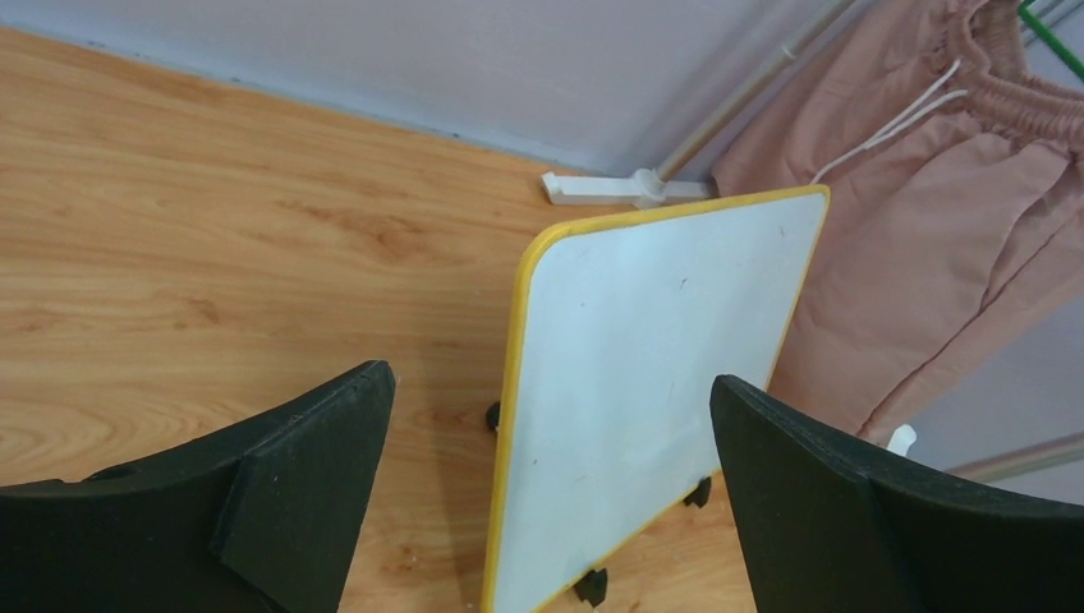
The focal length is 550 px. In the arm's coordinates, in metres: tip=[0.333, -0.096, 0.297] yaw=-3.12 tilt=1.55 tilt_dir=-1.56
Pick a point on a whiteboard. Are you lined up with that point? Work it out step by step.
Whiteboard: pixel (656, 290)
Going straight down, the gripper lands at: (331, 585)
Gap right in the picture: about 0.108 m
Gap up in the picture: about 0.134 m
Picture right, in the arm's axes = (cos(yaw), sin(yaw)) = (cos(-3.12), sin(-3.12)) = (-1.000, -0.022)
Picture up, in the arm's axes = (-sin(yaw), cos(yaw)) = (0.022, -1.000)
Move = gap right * picture right + gap up * picture up = 0.108 * (-1.000, -0.022) + 0.134 * (0.022, -1.000) = (-0.105, -0.136) m
Goal = tip + move = (0.333, -0.096) + (-0.105, -0.136) = (0.228, -0.232) m
Distance to move = sqrt((-0.105)^2 + (-0.136)^2) = 0.172 m
Lined up (within 0.02 m)? 0.172 >= 0.02, so no
